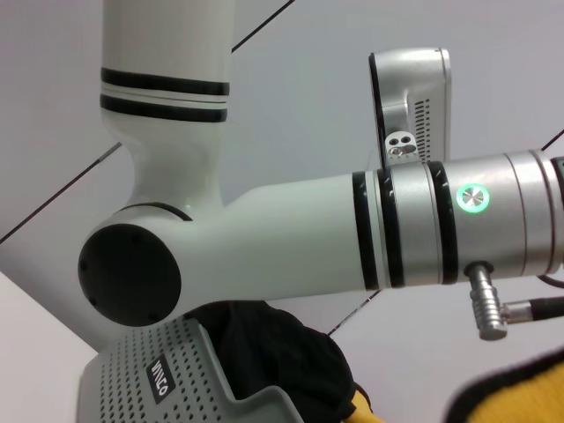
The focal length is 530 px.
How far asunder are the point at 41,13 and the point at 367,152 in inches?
17.00

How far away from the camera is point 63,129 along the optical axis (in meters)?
0.630

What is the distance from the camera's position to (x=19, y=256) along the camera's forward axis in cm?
66.3

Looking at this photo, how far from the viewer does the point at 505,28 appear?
729 millimetres

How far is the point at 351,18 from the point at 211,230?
497 mm

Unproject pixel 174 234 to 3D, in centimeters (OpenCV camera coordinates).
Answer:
(-5.7, 1.1, 26.8)

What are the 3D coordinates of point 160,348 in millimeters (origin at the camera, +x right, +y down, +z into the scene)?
(-122, 130, 515)

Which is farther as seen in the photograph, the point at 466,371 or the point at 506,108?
the point at 506,108

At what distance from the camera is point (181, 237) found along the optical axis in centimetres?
26.9

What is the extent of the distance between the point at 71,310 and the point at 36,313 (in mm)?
77

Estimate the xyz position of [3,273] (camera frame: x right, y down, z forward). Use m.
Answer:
(-0.349, 0.074, 0.663)

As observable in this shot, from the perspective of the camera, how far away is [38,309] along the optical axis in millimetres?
634

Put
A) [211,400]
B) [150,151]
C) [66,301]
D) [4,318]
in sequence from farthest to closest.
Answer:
[66,301] → [4,318] → [211,400] → [150,151]

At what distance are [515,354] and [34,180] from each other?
59.1 centimetres

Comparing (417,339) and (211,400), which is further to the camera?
(417,339)

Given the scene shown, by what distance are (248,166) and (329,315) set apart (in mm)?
266

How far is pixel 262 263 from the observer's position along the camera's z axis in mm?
263

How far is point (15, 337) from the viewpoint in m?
0.552

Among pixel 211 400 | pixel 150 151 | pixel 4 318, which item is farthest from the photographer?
pixel 4 318

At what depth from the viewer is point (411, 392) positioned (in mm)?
653

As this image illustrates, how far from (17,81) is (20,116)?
3.9 centimetres

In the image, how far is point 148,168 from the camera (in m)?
0.288

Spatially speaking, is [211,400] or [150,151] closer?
[150,151]
